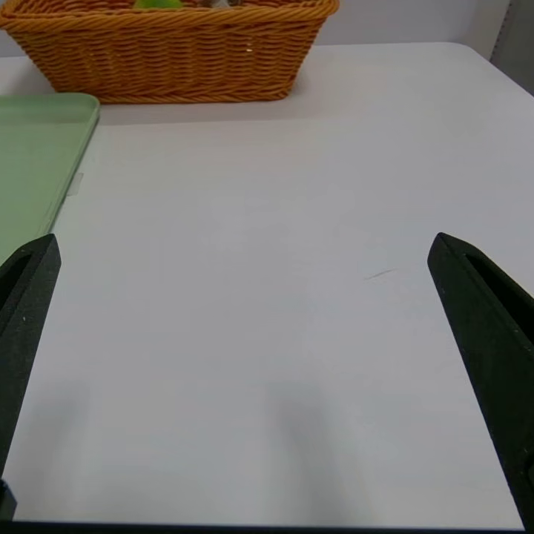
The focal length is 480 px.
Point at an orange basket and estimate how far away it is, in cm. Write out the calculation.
Position in the image: (188, 54)
Endpoints: (25, 51), (307, 51)
Size in pixels = 307 - 25 = 282 px
Real size ≈ 24.3 cm
Distance from the camera = focal length * real size / size in pixels = 480 * 24.3 / 282 = 41.4 cm
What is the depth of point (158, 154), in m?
0.385
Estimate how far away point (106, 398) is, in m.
0.219
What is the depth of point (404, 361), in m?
0.226
